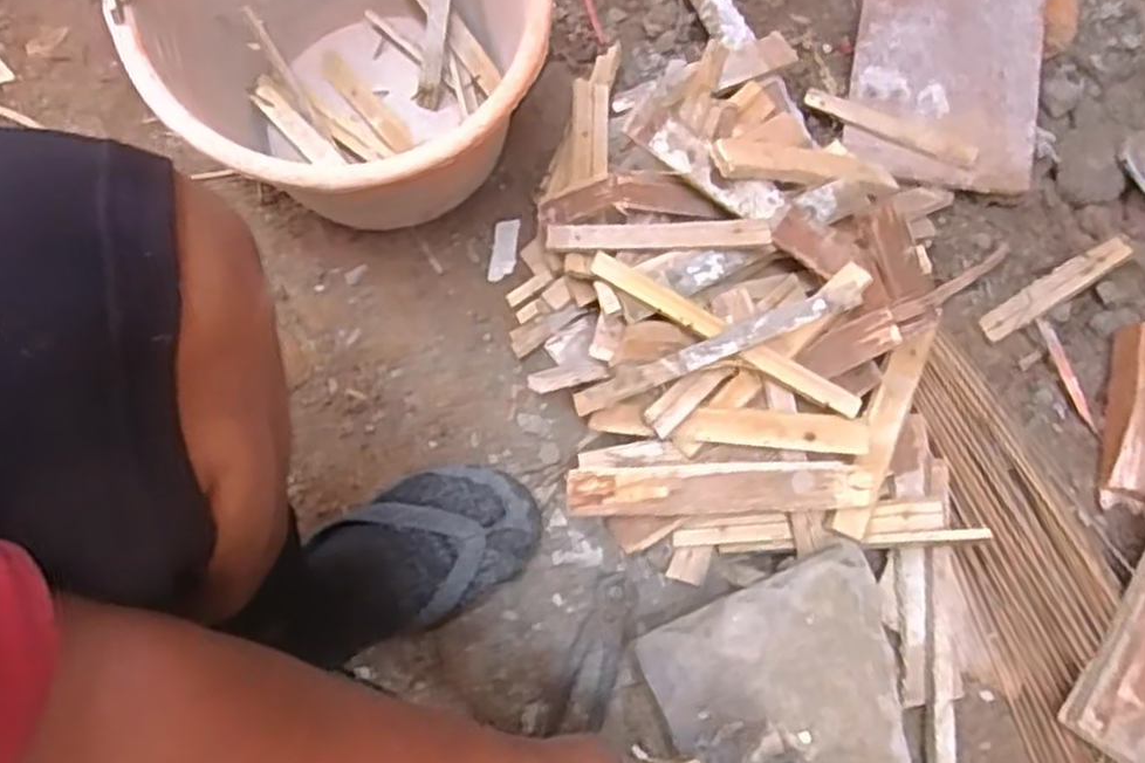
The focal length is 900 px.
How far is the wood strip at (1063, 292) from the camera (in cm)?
77.3
